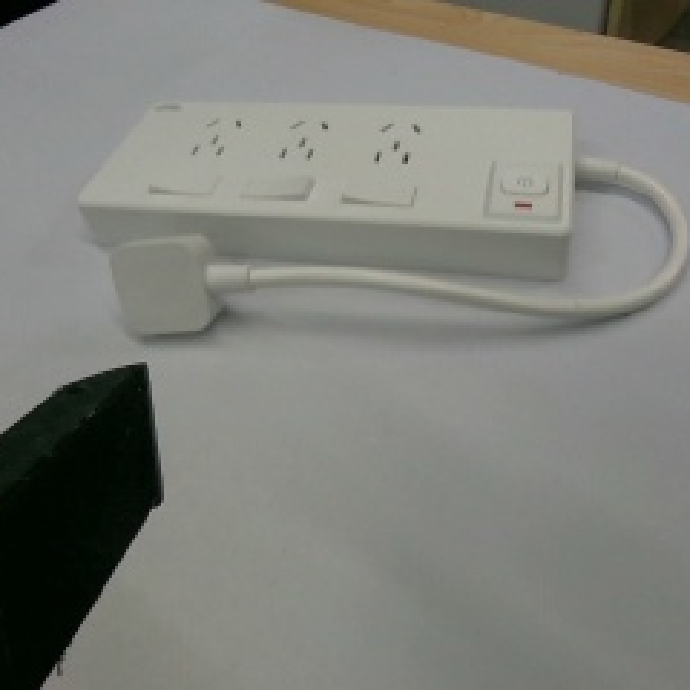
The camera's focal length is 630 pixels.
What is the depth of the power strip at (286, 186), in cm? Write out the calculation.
Actual size ≈ 21.1 cm
Edge pixels: (90, 182), (570, 194)
Apparent size = √((570 − 90)² + (194 − 182)²) = 480 px
Depth = focal length × actual size / apparent size = 630 × 21.1 / 480 = 27.7 cm
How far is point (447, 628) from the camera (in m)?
0.17
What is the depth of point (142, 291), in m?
0.24
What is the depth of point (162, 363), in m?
0.24
